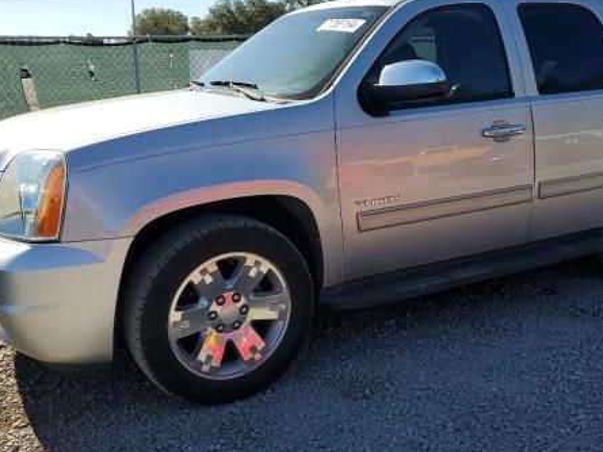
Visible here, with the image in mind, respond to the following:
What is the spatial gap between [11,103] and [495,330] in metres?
8.49

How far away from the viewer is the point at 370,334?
371cm

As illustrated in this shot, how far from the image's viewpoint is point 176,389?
2.89m

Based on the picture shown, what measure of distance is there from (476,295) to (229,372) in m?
1.90

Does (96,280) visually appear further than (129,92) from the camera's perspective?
No

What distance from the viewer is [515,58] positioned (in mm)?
3571

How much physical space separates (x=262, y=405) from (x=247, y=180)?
103cm

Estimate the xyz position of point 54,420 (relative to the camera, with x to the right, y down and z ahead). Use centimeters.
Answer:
(-108, 85, 298)

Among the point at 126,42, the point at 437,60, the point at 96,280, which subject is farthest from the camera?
the point at 126,42

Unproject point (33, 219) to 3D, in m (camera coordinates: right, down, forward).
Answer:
(-1.05, -0.03, 2.63)

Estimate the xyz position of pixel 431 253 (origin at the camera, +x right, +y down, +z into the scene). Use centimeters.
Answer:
(70, 15, 344)

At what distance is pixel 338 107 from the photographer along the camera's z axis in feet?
10.1

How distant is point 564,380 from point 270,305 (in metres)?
1.48

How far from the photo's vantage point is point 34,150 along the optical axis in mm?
2744

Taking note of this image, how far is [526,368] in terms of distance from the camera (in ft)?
10.7

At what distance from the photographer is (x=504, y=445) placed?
2638 millimetres

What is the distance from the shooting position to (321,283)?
3252mm

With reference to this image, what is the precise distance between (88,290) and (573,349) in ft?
8.12

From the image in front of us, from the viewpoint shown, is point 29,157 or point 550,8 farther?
point 550,8

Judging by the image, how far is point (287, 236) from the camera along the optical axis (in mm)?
3277

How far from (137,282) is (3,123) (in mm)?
1325

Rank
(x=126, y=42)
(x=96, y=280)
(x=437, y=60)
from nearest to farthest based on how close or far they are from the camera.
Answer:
(x=96, y=280) < (x=437, y=60) < (x=126, y=42)

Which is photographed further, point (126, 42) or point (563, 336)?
point (126, 42)
